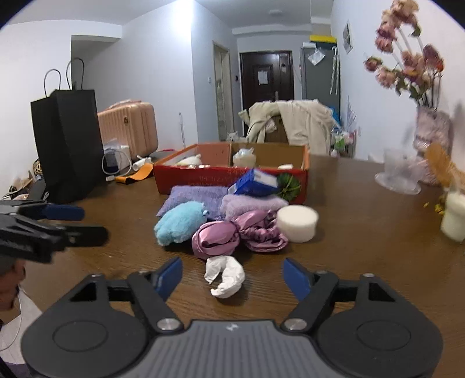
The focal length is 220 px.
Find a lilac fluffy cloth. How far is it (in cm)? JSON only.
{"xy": [234, 205], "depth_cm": 32.2}
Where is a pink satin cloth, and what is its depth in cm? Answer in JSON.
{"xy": [260, 235], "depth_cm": 27.5}
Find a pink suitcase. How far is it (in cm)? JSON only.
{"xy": [128, 121], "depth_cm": 69.4}
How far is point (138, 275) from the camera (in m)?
0.088
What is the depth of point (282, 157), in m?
0.578
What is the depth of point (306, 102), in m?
1.110
